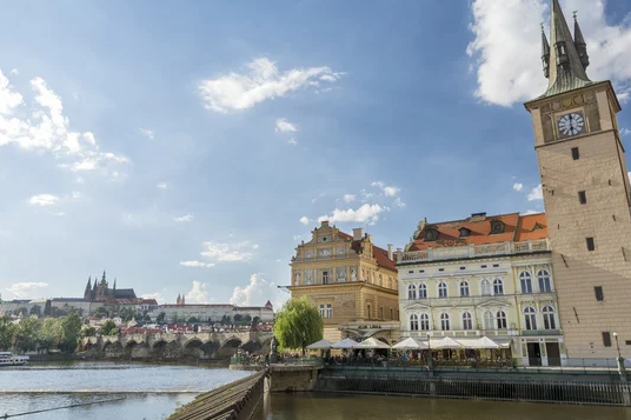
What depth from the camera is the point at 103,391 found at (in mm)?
40621

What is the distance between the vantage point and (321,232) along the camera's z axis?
167 feet

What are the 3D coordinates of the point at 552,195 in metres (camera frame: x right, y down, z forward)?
(18.77, -1.11, 36.94)

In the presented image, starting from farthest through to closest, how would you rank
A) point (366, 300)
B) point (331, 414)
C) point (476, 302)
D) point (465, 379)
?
point (366, 300)
point (476, 302)
point (465, 379)
point (331, 414)

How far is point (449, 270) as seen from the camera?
39525 mm

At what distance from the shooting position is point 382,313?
51.8m

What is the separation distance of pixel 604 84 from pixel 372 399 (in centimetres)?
2951

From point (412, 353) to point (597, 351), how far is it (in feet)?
43.9

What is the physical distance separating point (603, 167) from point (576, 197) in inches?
114

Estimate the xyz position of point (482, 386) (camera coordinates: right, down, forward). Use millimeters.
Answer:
(11085, 11748, 31273)

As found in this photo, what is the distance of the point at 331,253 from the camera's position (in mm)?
49671

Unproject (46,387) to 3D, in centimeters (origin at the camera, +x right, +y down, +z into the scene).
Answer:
(-2542, 1681, 4457)

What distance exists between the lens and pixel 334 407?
29325 mm

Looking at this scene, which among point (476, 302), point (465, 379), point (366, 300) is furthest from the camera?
point (366, 300)

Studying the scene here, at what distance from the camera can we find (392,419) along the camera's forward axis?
25189 mm

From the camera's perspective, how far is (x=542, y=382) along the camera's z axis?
96.8 ft

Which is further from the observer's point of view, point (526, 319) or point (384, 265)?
point (384, 265)

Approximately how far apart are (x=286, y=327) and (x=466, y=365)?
15.6 meters

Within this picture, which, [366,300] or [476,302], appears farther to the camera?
[366,300]

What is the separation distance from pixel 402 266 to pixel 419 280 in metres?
1.97

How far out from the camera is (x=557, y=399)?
28792 mm

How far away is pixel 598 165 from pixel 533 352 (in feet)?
49.3
